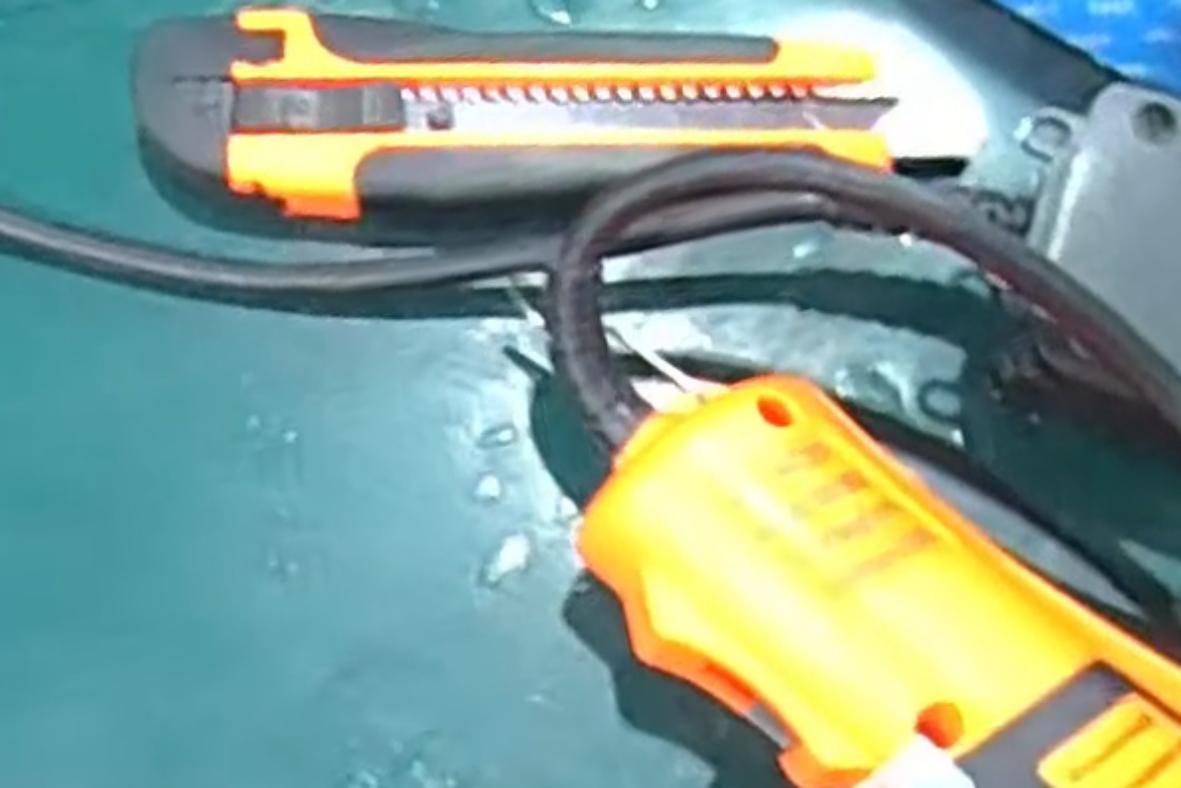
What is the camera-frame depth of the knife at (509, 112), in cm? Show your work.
Edges: (136, 112), (892, 159)
Actual size parallel to the image plane ≈ 14.8 cm
Apparent size = √((892 − 136)² + (159 − 112)²) = 757 px
Focal length ≈ 1360 px
Distance from the camera = focal length × actual size ÷ apparent size = 1360 × 14.8 ÷ 757 = 26.6 cm
